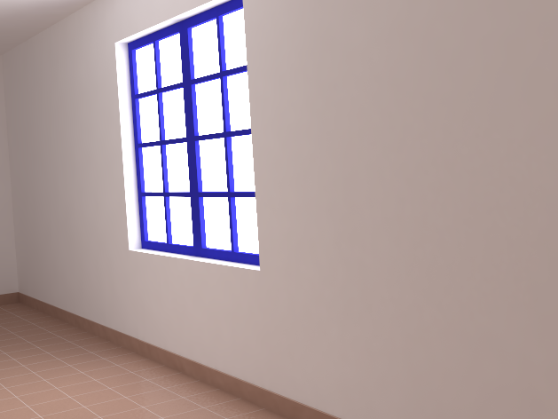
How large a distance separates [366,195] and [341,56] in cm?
60

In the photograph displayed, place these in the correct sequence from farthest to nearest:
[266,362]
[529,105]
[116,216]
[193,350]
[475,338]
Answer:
[116,216] > [193,350] > [266,362] > [475,338] > [529,105]

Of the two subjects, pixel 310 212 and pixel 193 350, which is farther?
pixel 193 350

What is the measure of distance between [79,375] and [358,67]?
285cm

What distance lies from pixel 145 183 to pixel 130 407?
178cm

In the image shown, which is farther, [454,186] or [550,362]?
[454,186]

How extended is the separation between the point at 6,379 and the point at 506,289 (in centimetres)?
345

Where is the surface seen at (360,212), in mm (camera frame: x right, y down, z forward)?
(341, 12, 3296)

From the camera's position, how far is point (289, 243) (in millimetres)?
3764

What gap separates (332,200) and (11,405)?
2.26 m

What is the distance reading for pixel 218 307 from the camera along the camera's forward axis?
4.42 m

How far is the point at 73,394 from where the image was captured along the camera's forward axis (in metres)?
4.53

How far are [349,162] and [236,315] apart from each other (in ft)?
4.32

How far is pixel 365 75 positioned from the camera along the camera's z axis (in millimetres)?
3193

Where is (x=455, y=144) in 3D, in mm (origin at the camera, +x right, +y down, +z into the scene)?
(631, -234, 2816)

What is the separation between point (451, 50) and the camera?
9.15 feet

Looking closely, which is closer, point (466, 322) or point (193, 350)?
point (466, 322)

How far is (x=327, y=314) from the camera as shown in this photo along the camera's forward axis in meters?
3.56

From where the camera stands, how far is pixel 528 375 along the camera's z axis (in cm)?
264

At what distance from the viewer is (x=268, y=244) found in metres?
3.92

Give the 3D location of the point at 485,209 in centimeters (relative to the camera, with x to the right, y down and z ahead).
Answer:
(71, 0, 273)

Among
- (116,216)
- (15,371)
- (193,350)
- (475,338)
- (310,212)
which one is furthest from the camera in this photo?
(116,216)

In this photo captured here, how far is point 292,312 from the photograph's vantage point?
380 centimetres
